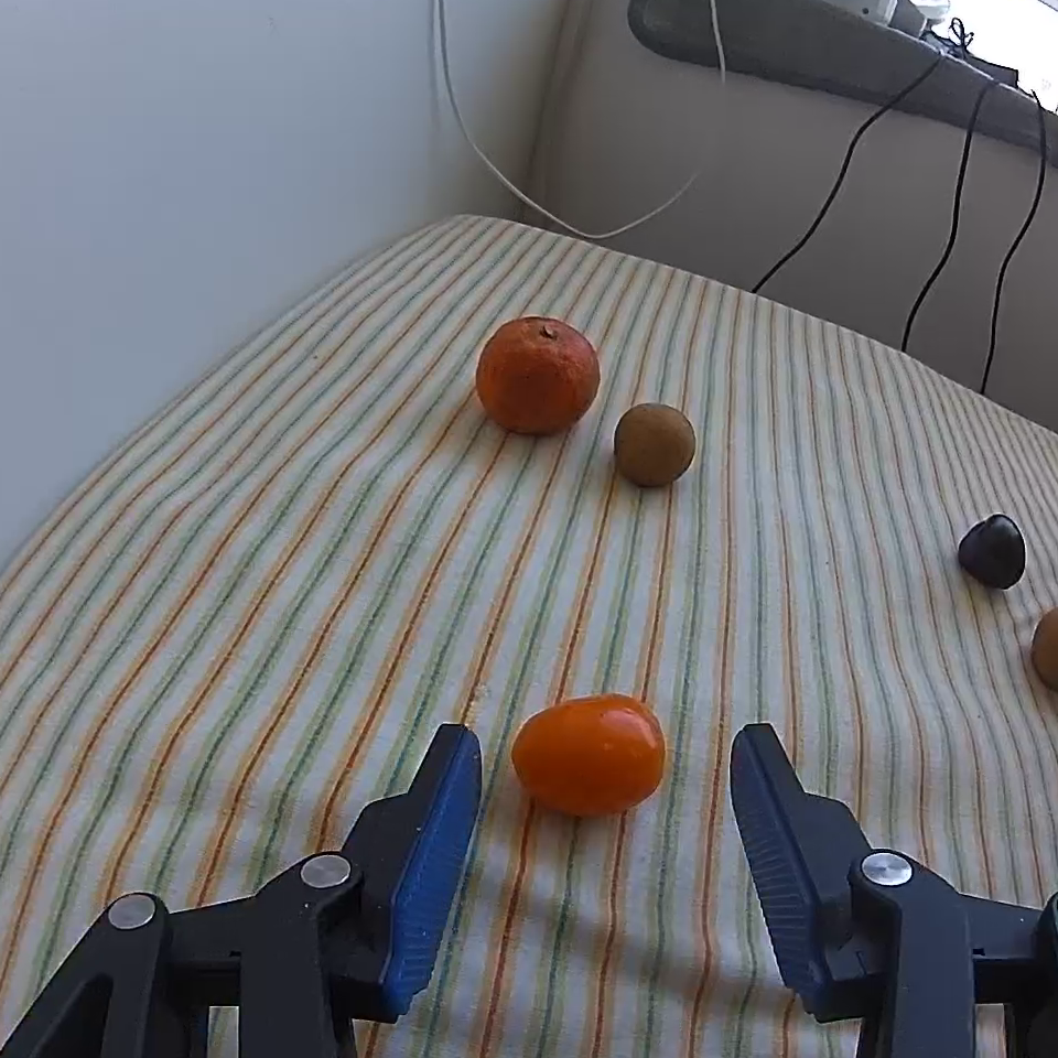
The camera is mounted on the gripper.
Measure the width of the small oval orange fruit from the image.
Options: 29 mm | 53 mm | 16 mm | 97 mm
Answer: 29 mm
Checking: how far is the small oval orange fruit from my camera right now?
Options: 218 mm | 65 mm | 119 mm | 35 mm
Answer: 119 mm
